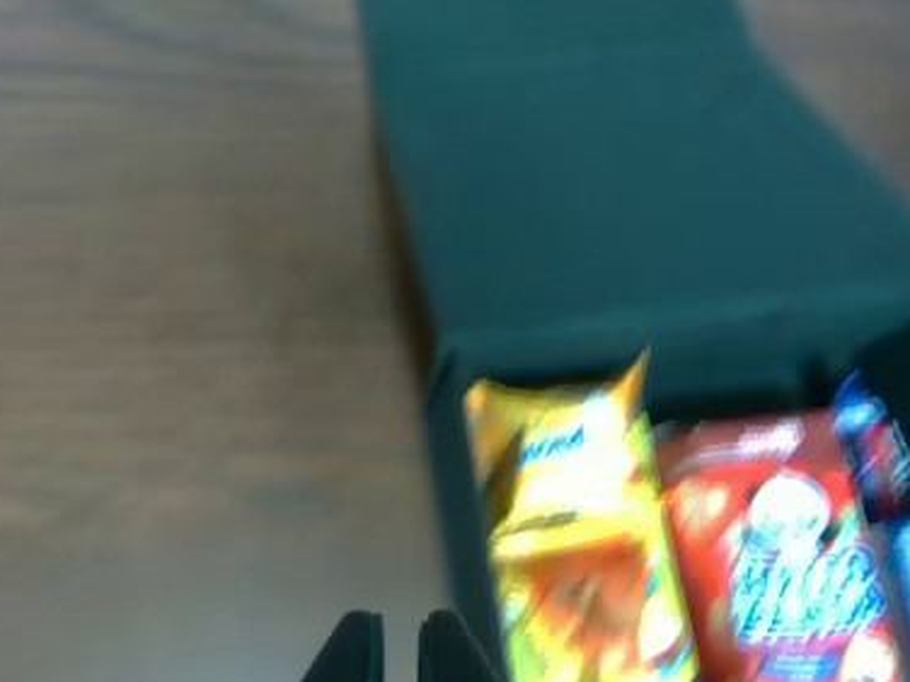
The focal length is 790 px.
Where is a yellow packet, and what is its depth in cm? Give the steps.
Pixel: (560, 426)
Endpoints: (556, 388), (581, 545)
Span in the image = sqrt((581 - 556)^2 + (545 - 388)^2) = 159 px
Actual span: about 5.7 cm
Depth = focal length * actual span / span in the image = 790 * 5.7 / 159 = 28.3 cm
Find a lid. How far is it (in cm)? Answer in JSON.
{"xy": [635, 189], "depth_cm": 31.7}
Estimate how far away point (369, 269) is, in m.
0.358
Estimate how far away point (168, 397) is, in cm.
33.6
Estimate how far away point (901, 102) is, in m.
0.401
